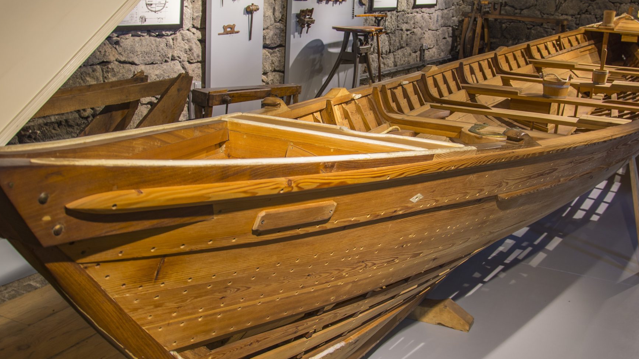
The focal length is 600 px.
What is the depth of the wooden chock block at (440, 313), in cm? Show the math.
Opposite edges: (413, 309), (473, 323)
Actual span ≈ 29.0 cm
Apparent span = √((473 - 413)² + (323 - 309)²) = 62 px
Depth = focal length × actual span / apparent span = 600 × 29.0 / 62 = 280.6 cm
